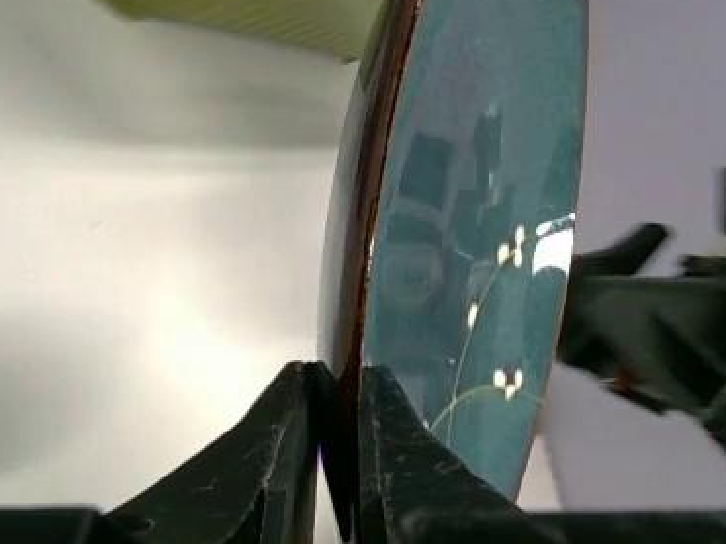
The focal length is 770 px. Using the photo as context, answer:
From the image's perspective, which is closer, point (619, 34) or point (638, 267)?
point (638, 267)

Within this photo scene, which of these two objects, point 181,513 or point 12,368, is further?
point 12,368

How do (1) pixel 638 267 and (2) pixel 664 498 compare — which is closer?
(1) pixel 638 267

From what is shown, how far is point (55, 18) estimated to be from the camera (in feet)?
1.169

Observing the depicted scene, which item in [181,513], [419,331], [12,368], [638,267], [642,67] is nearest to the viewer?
[181,513]

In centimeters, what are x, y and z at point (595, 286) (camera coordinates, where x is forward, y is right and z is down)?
(32.7, 10.0, 0.6)

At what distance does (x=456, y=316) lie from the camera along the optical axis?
208 millimetres

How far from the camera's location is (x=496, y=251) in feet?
0.751

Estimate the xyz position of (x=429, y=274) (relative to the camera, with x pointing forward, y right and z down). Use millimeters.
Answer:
(188, 16, 1)

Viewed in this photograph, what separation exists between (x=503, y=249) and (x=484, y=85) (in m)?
0.058

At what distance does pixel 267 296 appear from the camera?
0.447 metres

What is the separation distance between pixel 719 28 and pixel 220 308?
531 mm

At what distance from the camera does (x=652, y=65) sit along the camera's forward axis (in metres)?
0.706

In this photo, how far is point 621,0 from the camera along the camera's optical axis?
2.334 ft

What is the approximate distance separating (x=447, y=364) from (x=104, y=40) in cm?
27.0

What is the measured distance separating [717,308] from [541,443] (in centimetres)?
48.0

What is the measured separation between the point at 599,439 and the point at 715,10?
16.44 inches

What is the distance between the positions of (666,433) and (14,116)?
64.8cm

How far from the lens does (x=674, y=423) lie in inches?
28.94

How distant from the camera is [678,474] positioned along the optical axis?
0.739 metres

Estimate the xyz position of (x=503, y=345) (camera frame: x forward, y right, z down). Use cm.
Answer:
(24.3, 4.5, 2.3)

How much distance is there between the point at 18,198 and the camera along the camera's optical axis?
315 millimetres

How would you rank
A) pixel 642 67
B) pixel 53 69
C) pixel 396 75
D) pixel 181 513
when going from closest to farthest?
pixel 181 513, pixel 396 75, pixel 53 69, pixel 642 67
